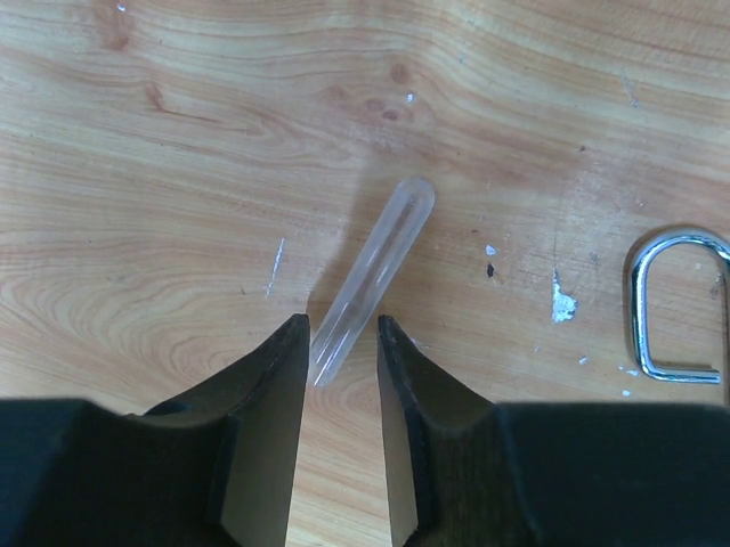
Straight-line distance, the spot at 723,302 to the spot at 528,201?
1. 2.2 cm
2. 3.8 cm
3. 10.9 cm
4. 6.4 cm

4

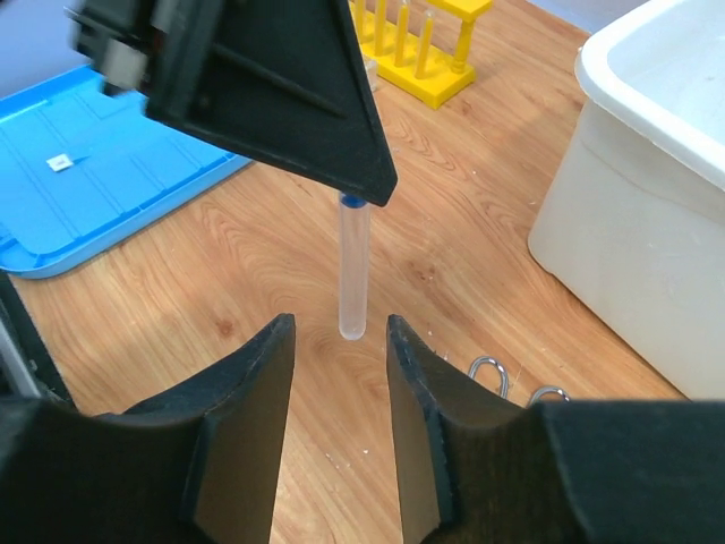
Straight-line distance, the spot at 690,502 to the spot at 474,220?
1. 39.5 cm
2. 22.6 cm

1

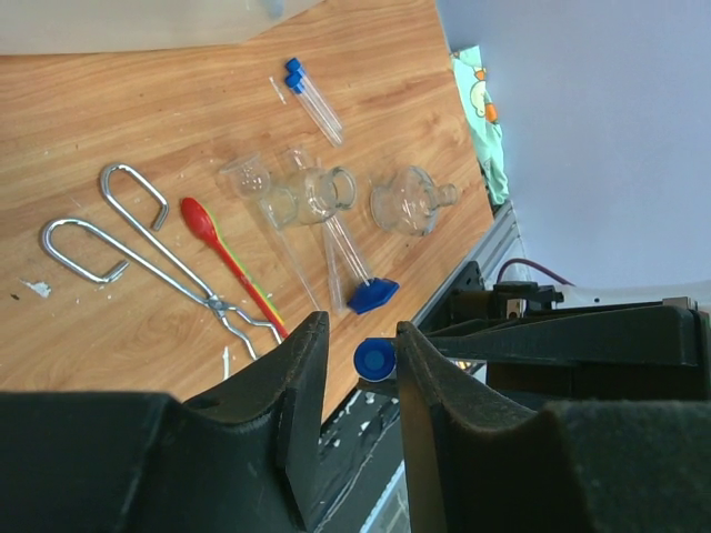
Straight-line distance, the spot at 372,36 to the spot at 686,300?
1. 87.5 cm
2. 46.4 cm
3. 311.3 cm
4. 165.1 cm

2

